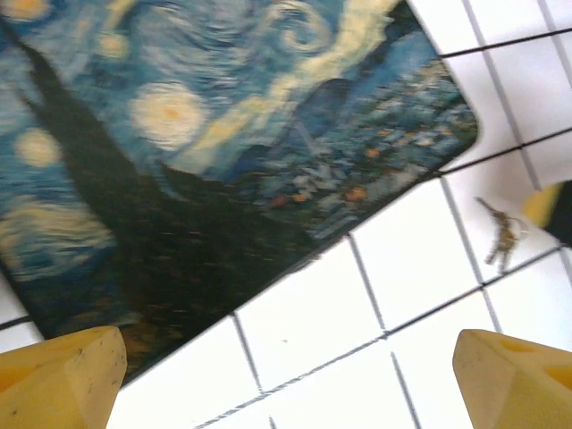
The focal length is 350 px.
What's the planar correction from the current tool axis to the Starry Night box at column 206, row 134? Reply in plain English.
Move 37 millimetres to the left and 34 millimetres up.
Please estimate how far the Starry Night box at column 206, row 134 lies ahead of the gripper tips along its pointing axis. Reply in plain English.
That'd be 91 millimetres.
